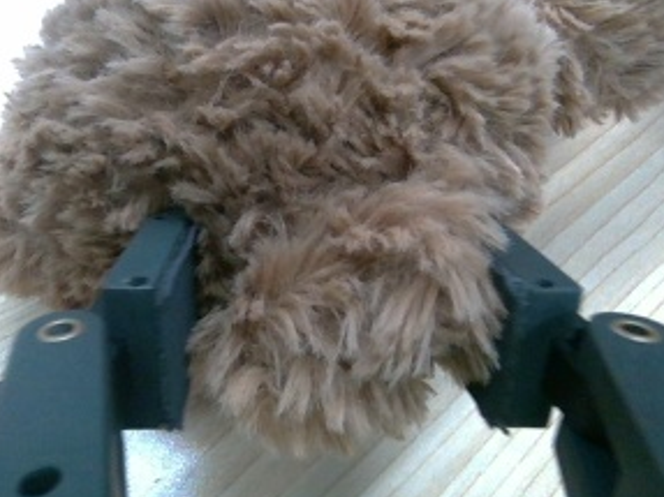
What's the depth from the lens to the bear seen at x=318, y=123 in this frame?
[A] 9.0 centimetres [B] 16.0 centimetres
A
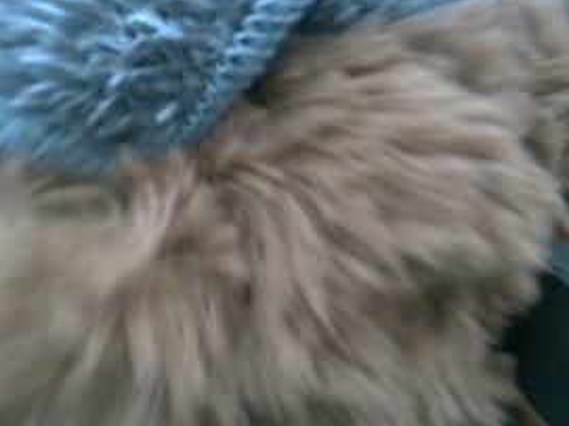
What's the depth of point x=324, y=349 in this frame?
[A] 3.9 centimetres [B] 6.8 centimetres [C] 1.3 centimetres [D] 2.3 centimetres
B
